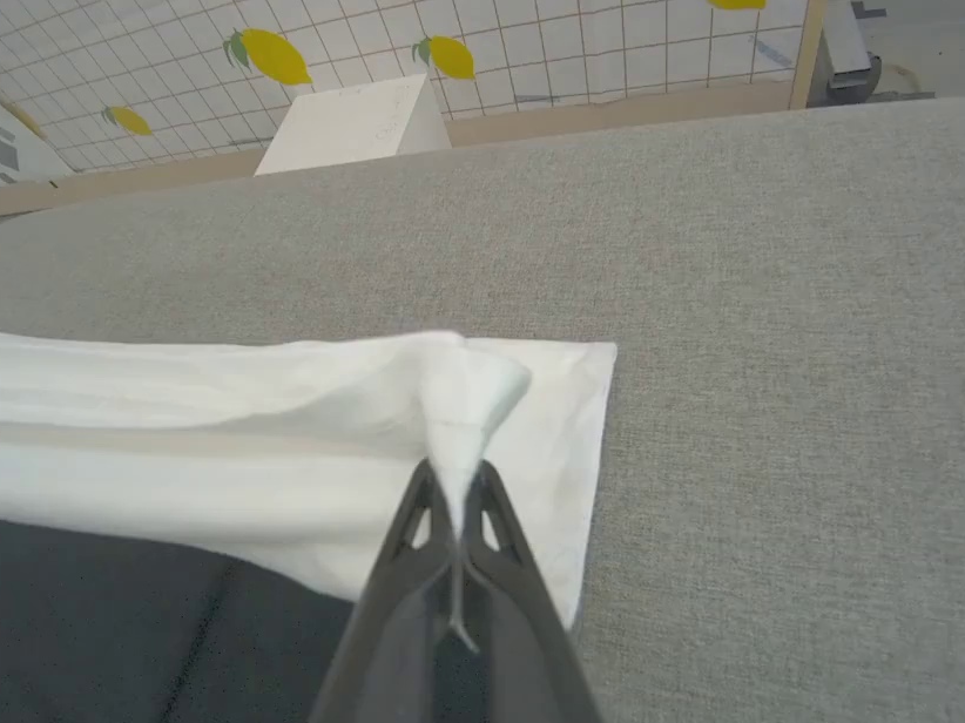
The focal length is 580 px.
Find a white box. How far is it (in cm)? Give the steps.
Location: (372, 120)
Edges: (275, 134), (438, 111)
Size in the image = √((438 − 275)² + (134 − 111)²) = 165 px
Physical size ≈ 24.2 cm
Distance = focal length × physical size ÷ size in the image = 580 × 24.2 ÷ 165 = 85.1 cm
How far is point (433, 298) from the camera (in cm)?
26.4
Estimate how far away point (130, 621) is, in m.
0.219
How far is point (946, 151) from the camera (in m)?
0.229
